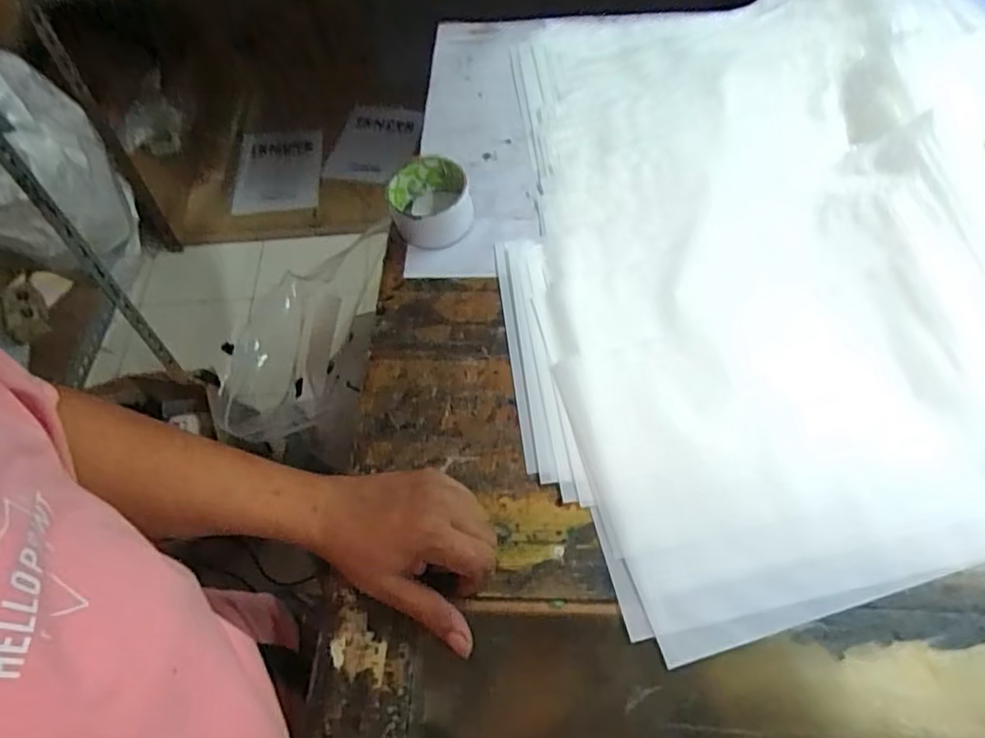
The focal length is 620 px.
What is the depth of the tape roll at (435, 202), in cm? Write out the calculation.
Edge pixels: (430, 154), (430, 250)
Actual span: about 9.7 cm
Span in the image = 250 - 154 = 96 px
Depth = focal length * actual span / span in the image = 620 * 9.7 / 96 = 62.6 cm
